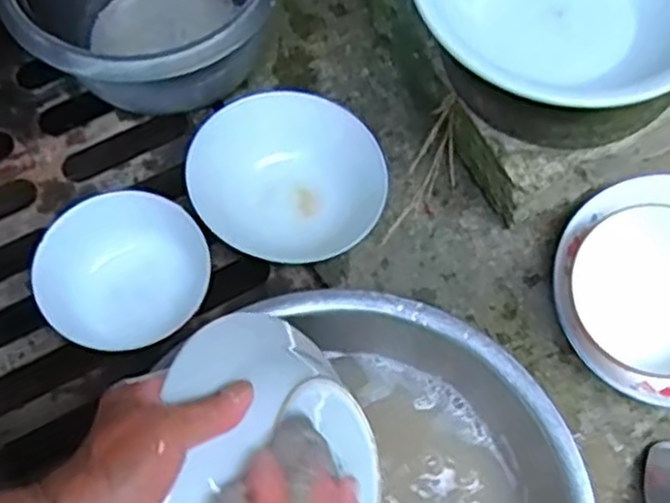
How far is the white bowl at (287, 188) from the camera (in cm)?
60.8
